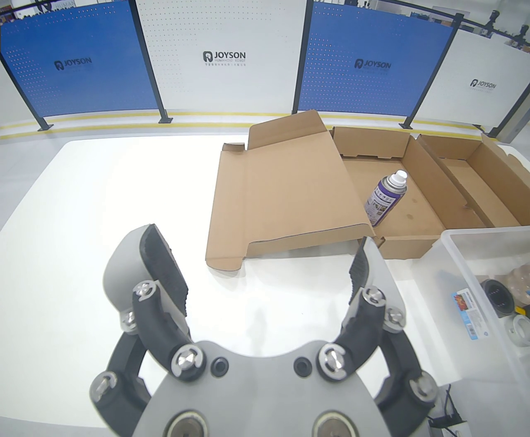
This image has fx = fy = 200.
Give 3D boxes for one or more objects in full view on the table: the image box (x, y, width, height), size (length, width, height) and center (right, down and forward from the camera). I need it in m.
cardboard box: [206, 110, 168, 161]; [0.347, 0.258, 0.082]; [0.026, -0.078, 0.396] m

